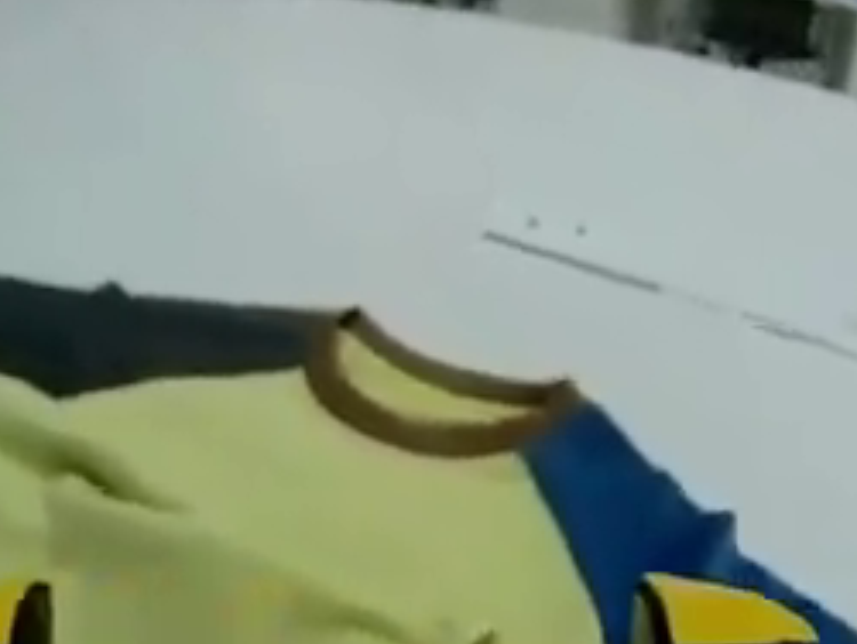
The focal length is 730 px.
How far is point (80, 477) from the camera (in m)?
0.280
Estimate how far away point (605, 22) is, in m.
2.115
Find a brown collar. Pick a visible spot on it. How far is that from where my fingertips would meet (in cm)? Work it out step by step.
Where the fingertips would meet: at (400, 568), depth ~ 12.8 cm
Brown collar: at (553, 399), depth ~ 32.8 cm
Forward = object depth - fingertip depth = 32.8 - 12.8 = 20.0 cm
Right of the fingertips ~ 8.9 cm
Down from the fingertips ~ 0.4 cm
Distance = sqrt(forward**2 + right**2 + down**2) = sqrt(20.0**2 + 8.9**2 + 0.4**2) = 21.9 cm
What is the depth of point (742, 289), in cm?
41.0
